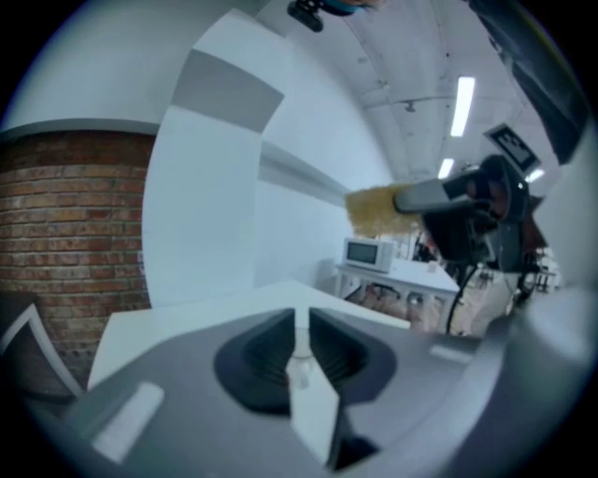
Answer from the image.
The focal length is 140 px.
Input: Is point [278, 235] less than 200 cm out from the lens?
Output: yes
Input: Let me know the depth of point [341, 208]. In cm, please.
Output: roughly 146.3 cm
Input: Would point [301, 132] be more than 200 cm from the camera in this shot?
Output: no
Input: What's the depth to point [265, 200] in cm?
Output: roughly 77.3 cm
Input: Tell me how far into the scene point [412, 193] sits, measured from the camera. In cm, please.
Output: roughly 11.9 cm
